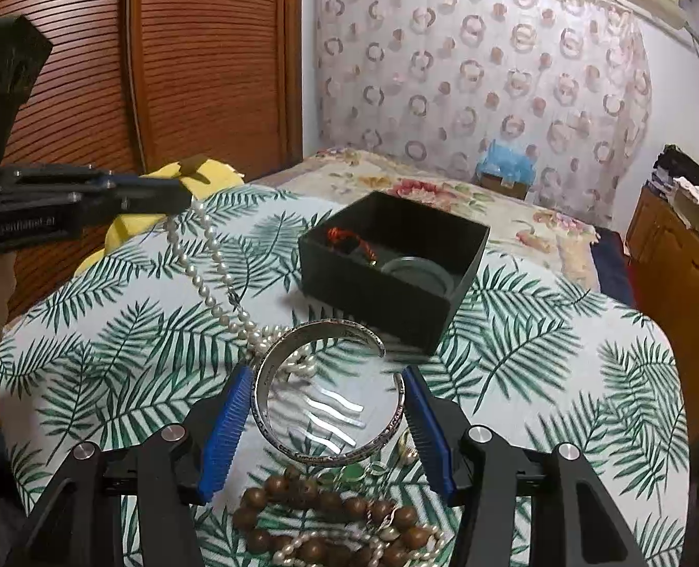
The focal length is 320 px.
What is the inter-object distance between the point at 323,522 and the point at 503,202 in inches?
53.15

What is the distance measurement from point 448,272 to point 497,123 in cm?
190.2

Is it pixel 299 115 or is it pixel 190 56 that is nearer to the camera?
pixel 190 56

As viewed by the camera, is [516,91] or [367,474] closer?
[367,474]

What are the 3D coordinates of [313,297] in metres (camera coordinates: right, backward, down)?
(-0.031, -0.276, 0.013)

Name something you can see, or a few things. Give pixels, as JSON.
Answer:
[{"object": "box", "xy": [463, 275]}, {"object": "cuff", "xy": [328, 394]}]

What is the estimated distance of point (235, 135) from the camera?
3.519 ft

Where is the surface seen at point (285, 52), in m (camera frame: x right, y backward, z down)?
(-0.252, -1.090, -1.000)

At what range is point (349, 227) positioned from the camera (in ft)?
1.00

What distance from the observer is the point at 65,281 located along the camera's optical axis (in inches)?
24.74

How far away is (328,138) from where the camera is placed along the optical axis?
2.25 metres

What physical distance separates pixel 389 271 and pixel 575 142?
1.99 meters

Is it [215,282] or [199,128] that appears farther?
[199,128]

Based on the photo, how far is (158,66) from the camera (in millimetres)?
650

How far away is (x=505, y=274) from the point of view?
1.025 ft

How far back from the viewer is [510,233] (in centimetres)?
101.5

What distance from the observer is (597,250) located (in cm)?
96.9

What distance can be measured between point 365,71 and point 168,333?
2193mm
